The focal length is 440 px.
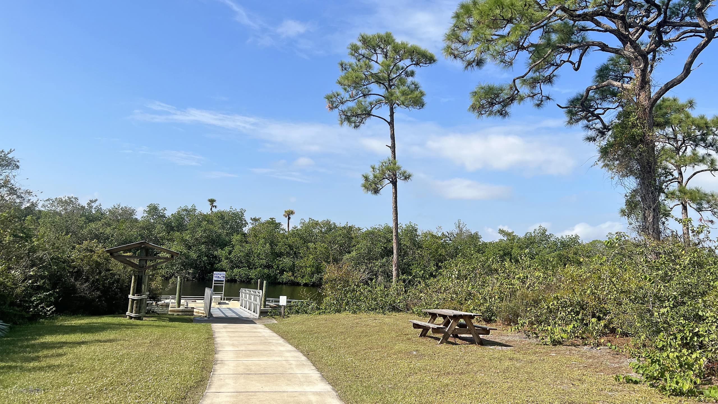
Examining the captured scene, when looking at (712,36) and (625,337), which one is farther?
(712,36)

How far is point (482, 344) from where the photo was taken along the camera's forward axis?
907cm

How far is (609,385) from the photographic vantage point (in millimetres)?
5707

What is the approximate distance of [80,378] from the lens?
5781 millimetres

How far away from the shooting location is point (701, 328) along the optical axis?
543 cm

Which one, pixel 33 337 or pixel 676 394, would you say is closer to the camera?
pixel 676 394

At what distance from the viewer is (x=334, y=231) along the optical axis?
161ft

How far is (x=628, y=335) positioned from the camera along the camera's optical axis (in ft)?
27.8

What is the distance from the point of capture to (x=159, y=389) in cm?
553

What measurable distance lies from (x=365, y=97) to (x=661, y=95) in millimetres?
13576

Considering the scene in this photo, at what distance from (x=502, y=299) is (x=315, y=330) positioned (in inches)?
211

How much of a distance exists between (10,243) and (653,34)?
19385 millimetres

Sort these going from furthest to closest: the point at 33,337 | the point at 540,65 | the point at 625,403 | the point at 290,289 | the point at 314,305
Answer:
the point at 290,289, the point at 314,305, the point at 540,65, the point at 33,337, the point at 625,403

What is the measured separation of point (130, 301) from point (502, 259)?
27.1m

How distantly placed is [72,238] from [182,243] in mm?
13270

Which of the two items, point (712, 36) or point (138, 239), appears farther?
point (138, 239)

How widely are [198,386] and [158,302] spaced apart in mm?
14660

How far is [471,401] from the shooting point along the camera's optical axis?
519 cm

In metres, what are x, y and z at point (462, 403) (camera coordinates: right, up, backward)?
(1.20, -2.34, -5.11)

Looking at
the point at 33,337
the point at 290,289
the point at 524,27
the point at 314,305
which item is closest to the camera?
the point at 33,337

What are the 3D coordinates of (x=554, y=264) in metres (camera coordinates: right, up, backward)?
(6.74, -2.17, -15.20)

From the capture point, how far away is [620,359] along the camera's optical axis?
23.8 feet

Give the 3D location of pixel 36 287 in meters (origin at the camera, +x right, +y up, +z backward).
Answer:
(-9.74, -2.58, -13.30)
